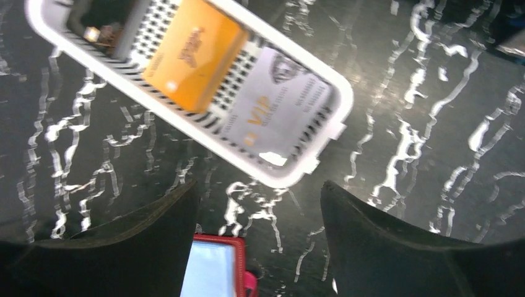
Which of the grey-silver credit card near column 283, row 95 and the red card holder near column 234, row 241 has the smaller distance to the fingertips? The grey-silver credit card
Does the end effector need a leftward or rightward shift to align with the orange credit card near column 205, row 39? Left
would 240 mm of forward travel leave the gripper short of the orange credit card near column 205, row 39 Nope
